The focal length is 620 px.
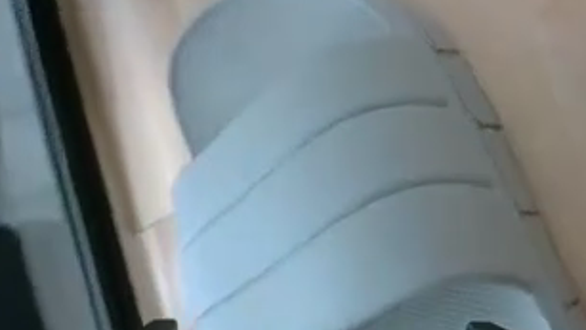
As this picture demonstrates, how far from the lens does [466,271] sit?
13.3 centimetres

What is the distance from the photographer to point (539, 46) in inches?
6.62

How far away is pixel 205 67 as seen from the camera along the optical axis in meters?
0.223

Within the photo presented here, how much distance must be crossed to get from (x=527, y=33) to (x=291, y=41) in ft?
0.224

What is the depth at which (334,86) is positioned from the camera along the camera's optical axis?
159mm

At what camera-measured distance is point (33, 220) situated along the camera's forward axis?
242.1cm

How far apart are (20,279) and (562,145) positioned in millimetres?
2604

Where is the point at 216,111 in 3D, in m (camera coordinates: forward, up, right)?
(0.221, 0.018, -0.027)

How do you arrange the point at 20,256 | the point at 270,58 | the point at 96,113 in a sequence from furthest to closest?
the point at 20,256, the point at 96,113, the point at 270,58

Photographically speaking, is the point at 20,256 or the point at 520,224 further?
the point at 20,256

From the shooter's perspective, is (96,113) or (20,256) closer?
(96,113)

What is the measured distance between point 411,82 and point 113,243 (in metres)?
0.212

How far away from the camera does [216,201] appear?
178mm

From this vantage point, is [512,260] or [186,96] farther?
[186,96]

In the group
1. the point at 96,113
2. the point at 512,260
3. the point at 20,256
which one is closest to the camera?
the point at 512,260

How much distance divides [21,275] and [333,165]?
259.9cm

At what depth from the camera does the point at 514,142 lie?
173 millimetres

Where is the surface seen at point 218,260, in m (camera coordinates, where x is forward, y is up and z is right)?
(0.174, -0.027, -0.021)

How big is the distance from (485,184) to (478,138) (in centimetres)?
1.4

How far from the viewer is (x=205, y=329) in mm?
174

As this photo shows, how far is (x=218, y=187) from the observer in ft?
0.583

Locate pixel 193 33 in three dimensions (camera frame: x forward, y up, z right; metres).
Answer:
(0.224, 0.046, -0.036)

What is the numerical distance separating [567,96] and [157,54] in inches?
7.21
